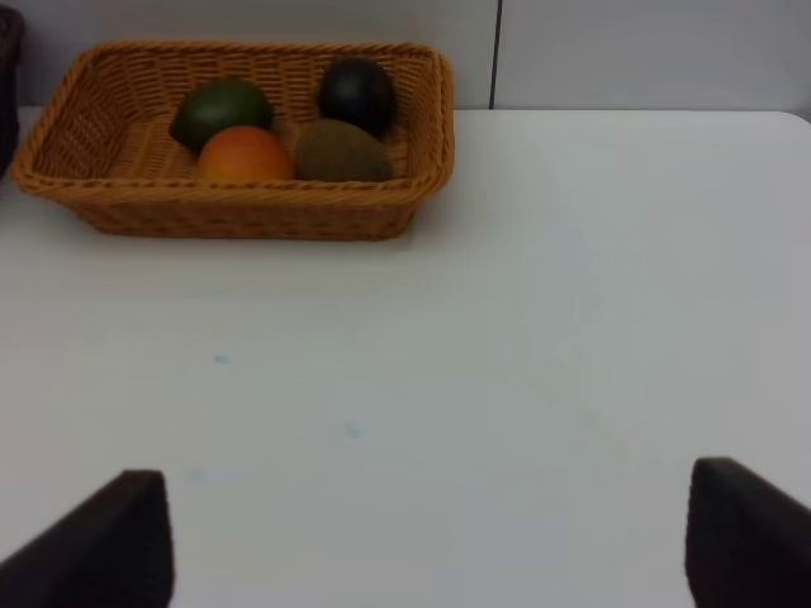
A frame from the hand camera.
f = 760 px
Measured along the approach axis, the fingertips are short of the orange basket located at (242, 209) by 0.354 m.
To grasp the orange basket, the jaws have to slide left.
